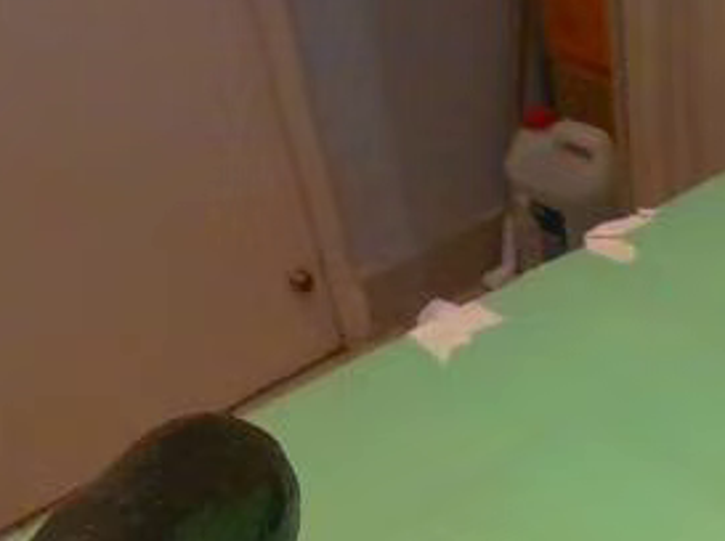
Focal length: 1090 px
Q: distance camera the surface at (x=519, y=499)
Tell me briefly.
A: About 446 mm.
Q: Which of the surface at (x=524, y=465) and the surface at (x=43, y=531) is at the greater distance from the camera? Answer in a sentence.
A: I think the surface at (x=524, y=465).
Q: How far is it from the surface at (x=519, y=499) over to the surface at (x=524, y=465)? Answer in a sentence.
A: I get 21 mm.
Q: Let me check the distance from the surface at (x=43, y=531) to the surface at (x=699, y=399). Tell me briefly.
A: ~431 mm
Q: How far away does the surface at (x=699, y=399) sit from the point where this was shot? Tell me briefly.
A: Maybe 471 mm.
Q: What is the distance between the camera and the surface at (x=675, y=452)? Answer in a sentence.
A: The camera is 446 mm from the surface at (x=675, y=452).
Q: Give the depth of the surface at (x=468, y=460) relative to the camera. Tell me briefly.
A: 476 mm from the camera.
